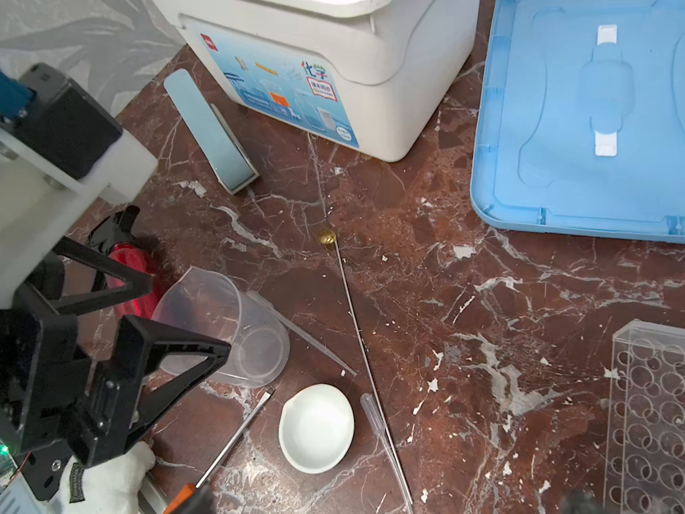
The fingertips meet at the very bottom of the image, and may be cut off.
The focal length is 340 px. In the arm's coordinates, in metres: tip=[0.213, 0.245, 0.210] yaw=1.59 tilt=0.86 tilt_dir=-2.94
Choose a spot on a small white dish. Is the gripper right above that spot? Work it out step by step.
Small white dish: pixel (316, 429)
Going straight down, the gripper lands at: (432, 470)
Error right in the image ≈ -0.095 m
Error up in the image ≈ 0.031 m
Image right, in the arm's axes = (cos(yaw), sin(yaw)) = (cos(1.59), sin(1.59)) = (-0.019, 1.000)
Image up, in the arm's axes = (-sin(yaw), cos(yaw)) = (-1.000, -0.019)
Move = error right · image right + error up · image up = -0.095 · (-0.019, 1.000) + 0.031 · (-1.000, -0.019) = (-0.029, -0.096) m
Target = tip + move = (0.213, 0.245) + (-0.029, -0.096) = (0.184, 0.149) m
Distance to move = √((-0.029)² + (-0.096)²) = 0.100 m
Lined up (within 0.02 m)? 0.100 ≥ 0.02, so no
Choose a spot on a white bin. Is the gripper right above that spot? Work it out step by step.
White bin: pixel (350, 69)
Going straight down, the gripper lands at: (432, 470)
Error right in the image ≈ -0.039 m
Error up in the image ≈ 0.277 m
Image right, in the arm's axes = (cos(yaw), sin(yaw)) = (cos(1.59), sin(1.59)) = (-0.019, 1.000)
Image up, in the arm's axes = (-sin(yaw), cos(yaw)) = (-1.000, -0.019)
Move = error right · image right + error up · image up = -0.039 · (-0.019, 1.000) + 0.277 · (-1.000, -0.019) = (-0.276, -0.044) m
Target = tip + move = (0.213, 0.245) + (-0.276, -0.044) = (-0.063, 0.201) m
Distance to move = √((-0.276)² + (-0.044)²) = 0.279 m
Lined up (within 0.02 m)? 0.279 ≥ 0.02, so no
